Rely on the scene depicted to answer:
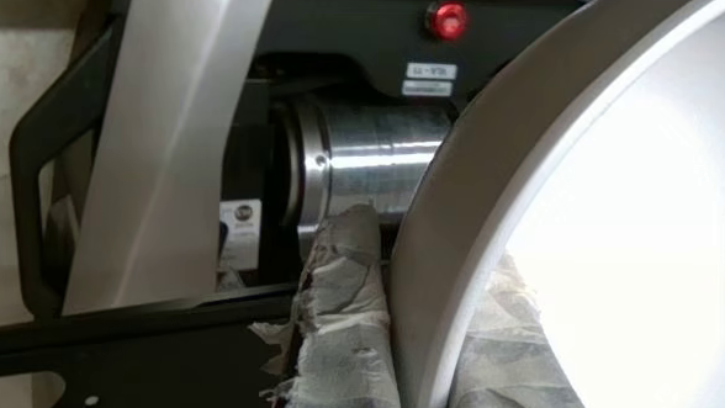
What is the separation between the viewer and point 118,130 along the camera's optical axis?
0.523 meters

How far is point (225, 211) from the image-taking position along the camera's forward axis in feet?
1.948

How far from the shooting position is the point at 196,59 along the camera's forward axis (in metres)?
0.516

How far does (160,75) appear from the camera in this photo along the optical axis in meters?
0.516

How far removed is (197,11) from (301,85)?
0.142 metres

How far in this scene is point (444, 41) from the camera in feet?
1.911

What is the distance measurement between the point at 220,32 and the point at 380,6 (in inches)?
4.45

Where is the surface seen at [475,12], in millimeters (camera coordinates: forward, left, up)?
(583, -79, 133)

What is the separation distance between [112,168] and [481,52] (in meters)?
0.274

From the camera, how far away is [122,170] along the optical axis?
528 mm

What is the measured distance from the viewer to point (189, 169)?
0.534m

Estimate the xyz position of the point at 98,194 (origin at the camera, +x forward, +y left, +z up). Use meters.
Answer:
(0.533, 0.176, 0.006)

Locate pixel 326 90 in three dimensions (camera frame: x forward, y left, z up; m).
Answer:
(0.639, 0.029, 0.088)

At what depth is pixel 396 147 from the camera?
0.651m

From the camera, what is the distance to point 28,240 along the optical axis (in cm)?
53.9

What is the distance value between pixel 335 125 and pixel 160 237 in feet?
0.547
